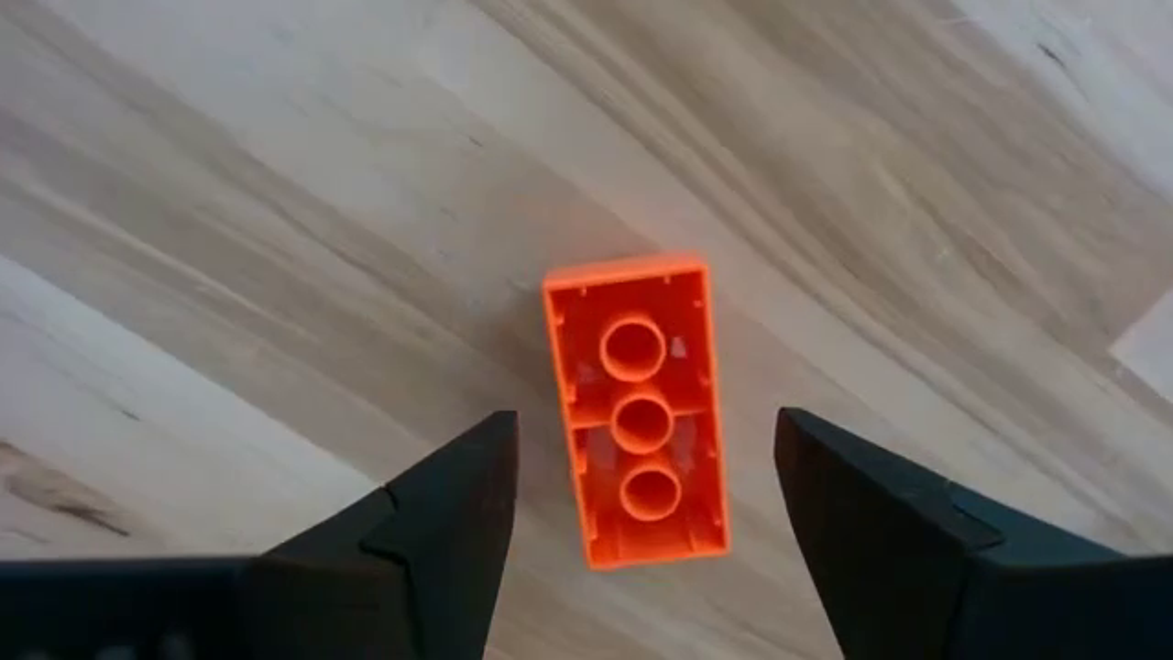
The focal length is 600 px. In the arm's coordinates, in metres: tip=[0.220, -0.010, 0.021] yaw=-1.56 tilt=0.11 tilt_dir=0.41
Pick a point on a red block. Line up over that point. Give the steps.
Red block: at (636, 413)
Where the gripper would land: (650, 406)
Gap right in the image: about -0.002 m
Gap up in the image: about -0.003 m
Image right, in the arm's axes = (cos(yaw), sin(yaw)) = (cos(-1.56), sin(-1.56)) = (0.011, -1.000)
Image up, in the arm's axes = (-sin(yaw), cos(yaw)) = (1.000, 0.011)
Move = gap right * image right + gap up * image up = -0.002 * (0.011, -1.000) + (-0.003) * (1.000, 0.011) = (-0.003, 0.002) m
Target = tip + move = (0.220, -0.010) + (-0.003, 0.002) = (0.217, -0.008) m
Distance to move = sqrt((-0.003)^2 + 0.002^2) = 0.004 m
Already lined up (within 0.02 m)? 0.004 < 0.02, so yes
